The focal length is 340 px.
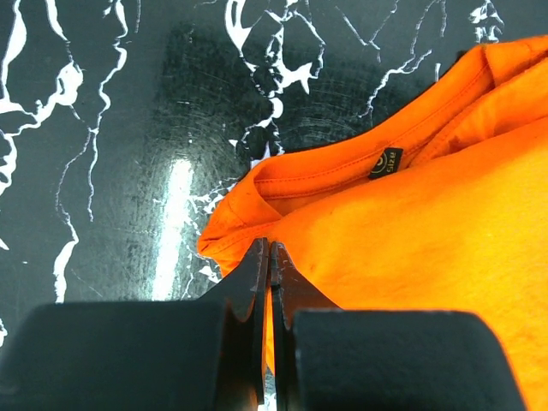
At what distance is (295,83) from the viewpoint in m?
0.171

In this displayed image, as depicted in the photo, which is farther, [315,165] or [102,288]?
[102,288]

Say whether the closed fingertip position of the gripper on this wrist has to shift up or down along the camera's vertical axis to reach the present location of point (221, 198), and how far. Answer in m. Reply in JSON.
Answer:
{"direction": "up", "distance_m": 0.025}

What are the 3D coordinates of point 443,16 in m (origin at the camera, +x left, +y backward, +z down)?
(-0.086, -0.168, -0.098)

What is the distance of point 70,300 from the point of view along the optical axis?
19.2 cm

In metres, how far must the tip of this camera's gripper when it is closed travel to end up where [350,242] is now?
0.039

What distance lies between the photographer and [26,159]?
6.74 inches

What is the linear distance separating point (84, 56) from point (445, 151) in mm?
189

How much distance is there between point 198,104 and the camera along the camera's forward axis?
0.559 feet

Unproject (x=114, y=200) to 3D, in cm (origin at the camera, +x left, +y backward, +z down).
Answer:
(8.7, -17.9, -0.4)

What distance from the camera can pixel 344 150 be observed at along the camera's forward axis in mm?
172

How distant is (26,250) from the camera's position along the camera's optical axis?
183 mm

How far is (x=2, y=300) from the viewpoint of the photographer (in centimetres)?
18.9

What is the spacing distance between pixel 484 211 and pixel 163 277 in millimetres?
178

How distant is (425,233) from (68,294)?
199 mm

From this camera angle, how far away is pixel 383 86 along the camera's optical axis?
17.4 cm

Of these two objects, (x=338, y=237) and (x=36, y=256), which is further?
(x=36, y=256)

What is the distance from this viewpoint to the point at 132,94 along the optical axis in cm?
16.7

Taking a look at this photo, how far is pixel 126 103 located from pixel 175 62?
3.3 centimetres

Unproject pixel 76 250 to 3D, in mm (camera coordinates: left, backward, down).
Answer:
(111, -185, 23)

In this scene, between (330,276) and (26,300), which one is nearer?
(330,276)

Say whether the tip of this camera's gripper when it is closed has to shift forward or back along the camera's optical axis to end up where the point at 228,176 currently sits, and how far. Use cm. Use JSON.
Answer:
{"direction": "forward", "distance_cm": 3.1}

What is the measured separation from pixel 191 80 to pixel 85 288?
0.131 m

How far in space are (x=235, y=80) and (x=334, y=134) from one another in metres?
0.059

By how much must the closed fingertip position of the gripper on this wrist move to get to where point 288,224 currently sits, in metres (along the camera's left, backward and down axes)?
(-0.008, -0.007, -0.012)
